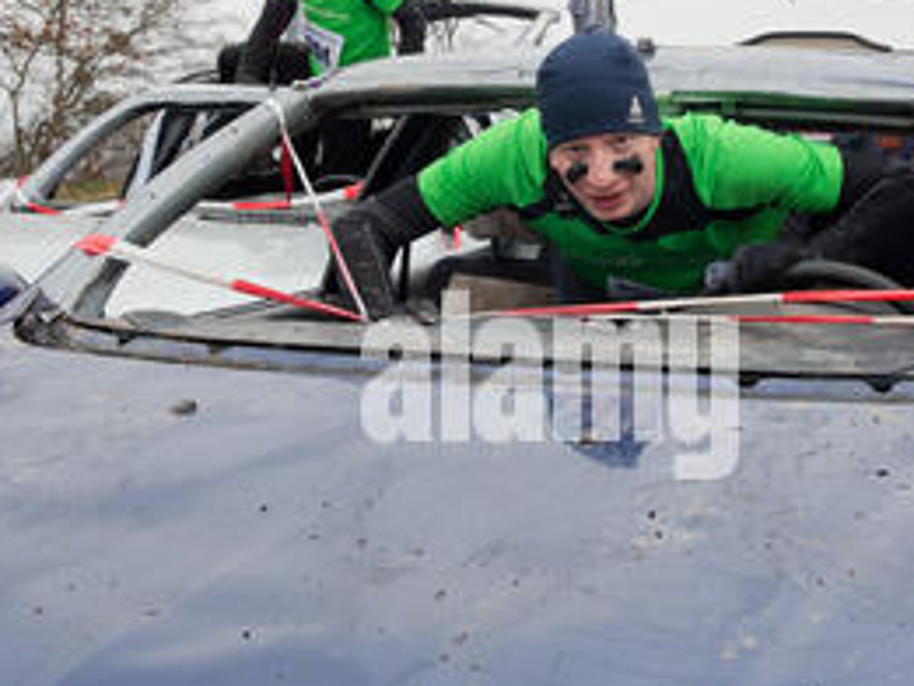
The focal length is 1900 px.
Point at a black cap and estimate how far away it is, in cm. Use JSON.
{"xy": [597, 89], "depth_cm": 306.1}
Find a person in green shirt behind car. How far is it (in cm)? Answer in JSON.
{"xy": [625, 187], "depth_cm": 320.6}
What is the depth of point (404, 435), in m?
2.509
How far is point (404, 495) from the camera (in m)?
2.400
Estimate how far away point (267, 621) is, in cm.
219.4
